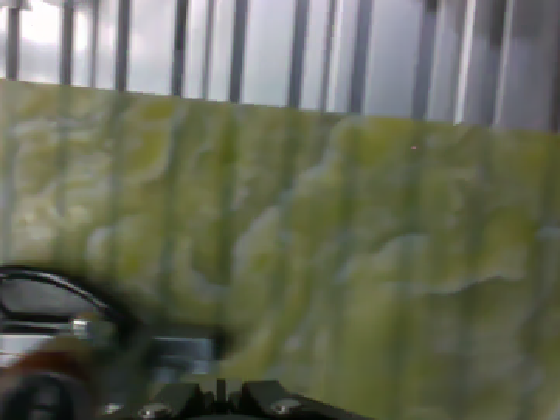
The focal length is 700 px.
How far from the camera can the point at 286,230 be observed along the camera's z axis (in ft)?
1.539

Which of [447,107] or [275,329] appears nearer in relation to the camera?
[447,107]

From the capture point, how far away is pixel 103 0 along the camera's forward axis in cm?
46.8

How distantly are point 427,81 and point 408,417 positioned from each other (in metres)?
0.220

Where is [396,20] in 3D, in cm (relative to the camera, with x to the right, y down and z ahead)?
(7.3, -11.9, 44.7)

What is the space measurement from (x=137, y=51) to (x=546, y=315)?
31.6cm

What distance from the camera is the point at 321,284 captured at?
0.470 metres

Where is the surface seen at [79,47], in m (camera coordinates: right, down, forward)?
(-0.138, -0.112, 0.474)

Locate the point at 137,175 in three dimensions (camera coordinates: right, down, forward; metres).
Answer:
(-0.099, -0.024, 0.478)

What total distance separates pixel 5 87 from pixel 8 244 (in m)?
0.112

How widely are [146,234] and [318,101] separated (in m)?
0.149

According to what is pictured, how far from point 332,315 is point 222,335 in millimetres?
77

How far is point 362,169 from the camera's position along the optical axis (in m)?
0.459

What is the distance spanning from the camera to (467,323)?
46.1 cm

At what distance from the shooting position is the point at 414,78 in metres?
0.449

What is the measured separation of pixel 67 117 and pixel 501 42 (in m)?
0.289

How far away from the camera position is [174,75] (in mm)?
468

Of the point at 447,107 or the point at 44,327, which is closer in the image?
the point at 447,107

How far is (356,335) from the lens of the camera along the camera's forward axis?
47.1 cm

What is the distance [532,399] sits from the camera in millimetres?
462
